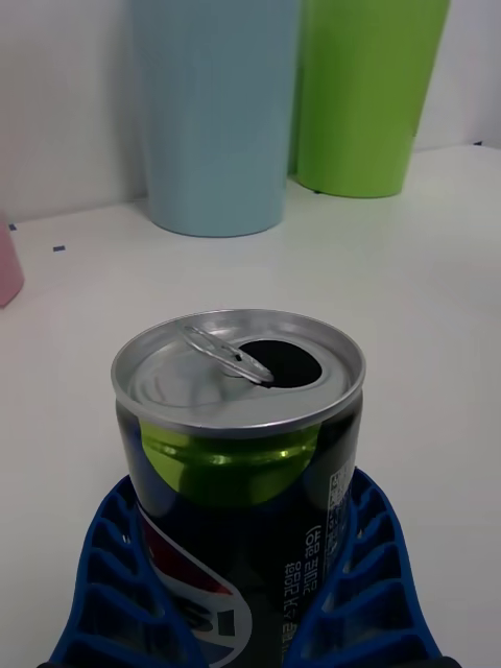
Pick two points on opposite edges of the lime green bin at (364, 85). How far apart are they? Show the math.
Actual size ~ 14.9 cm
Edges: (300, 92), (424, 100)
Size in the image = sqrt((424 - 300)**2 + (100 - 92)**2) = 124 px
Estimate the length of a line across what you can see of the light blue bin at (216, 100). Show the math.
Actual size ~ 14.0 cm
Edges: (142, 118), (290, 118)
Size in the image = 290 - 142 = 148 px
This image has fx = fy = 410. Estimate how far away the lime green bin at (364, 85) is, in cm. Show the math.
Depth = focal length * actual size / size in the image = 410 * 14.9 / 124 = 49.3 cm
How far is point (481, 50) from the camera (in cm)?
70.9
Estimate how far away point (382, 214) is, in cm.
48.8
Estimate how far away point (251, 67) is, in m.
0.337
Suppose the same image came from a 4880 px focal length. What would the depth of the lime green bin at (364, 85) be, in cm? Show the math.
Depth = focal length * actual size / size in the image = 4880 * 14.9 / 124 = 586.4 cm
